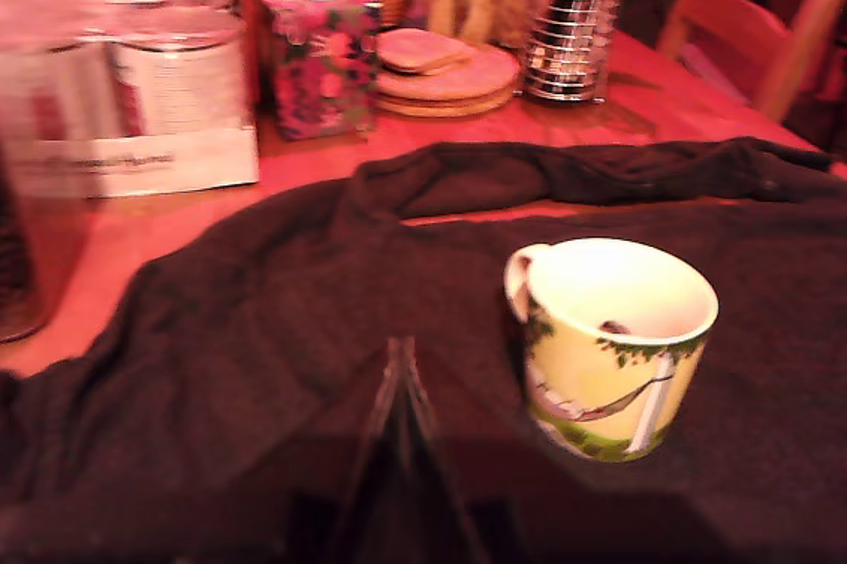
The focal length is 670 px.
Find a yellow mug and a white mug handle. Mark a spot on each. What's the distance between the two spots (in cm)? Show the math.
Yellow mug: pixel (615, 313), depth ≈ 35.6 cm
White mug handle: pixel (515, 271), depth ≈ 38.0 cm
Difference across the image ≈ 5.1 cm
Depth difference = 38.0 − 35.6 = 2.4 cm
Straight-line distance = √(difference across the image² + depth difference²) = √(5.1² + 2.4²) = 5.6 cm
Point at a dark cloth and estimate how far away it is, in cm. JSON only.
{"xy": [243, 331], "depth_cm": 39.6}
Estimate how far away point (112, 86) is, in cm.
51.7
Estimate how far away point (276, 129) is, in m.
0.643
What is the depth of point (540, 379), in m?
0.327
